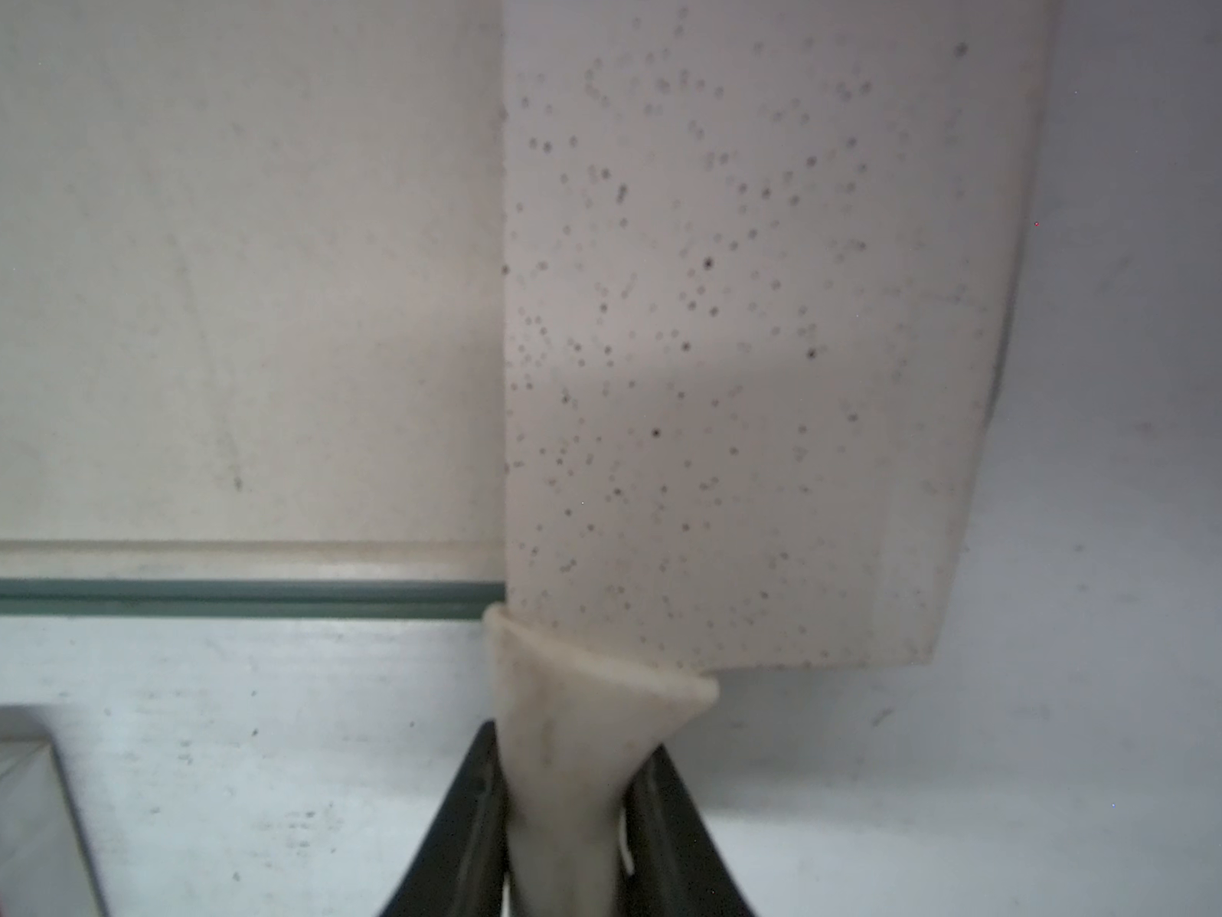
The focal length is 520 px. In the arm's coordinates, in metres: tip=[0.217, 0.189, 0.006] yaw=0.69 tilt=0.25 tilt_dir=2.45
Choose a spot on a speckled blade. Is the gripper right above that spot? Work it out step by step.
Speckled blade: at (733, 317)
Where the gripper would land: (555, 751)
Error right in the image ≈ 0.025 m
Error up in the image ≈ 0.073 m
Image right, in the arm's axes = (cos(yaw), sin(yaw)) = (cos(0.69), sin(0.69)) = (0.771, 0.637)
Image up, in the arm's axes = (-sin(yaw), cos(yaw)) = (-0.637, 0.771)
Move = error right × image right + error up × image up = 0.025 × (0.771, 0.637) + 0.073 × (-0.637, 0.771) = (-0.027, 0.072) m
Goal = tip + move = (0.217, 0.189) + (-0.027, 0.072) = (0.190, 0.261) m
Length of the move = √((-0.027)² + 0.072²) = 0.077 m
Lined up (within 0.02 m)? 0.077 ≥ 0.02, so no
